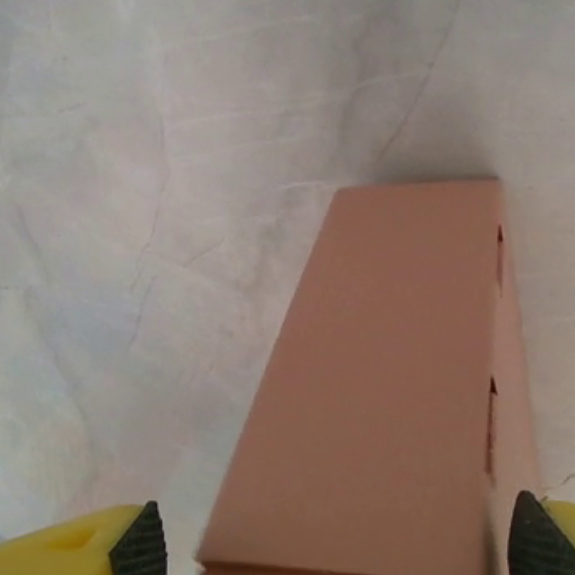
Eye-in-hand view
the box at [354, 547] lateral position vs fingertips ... Right 2mm.
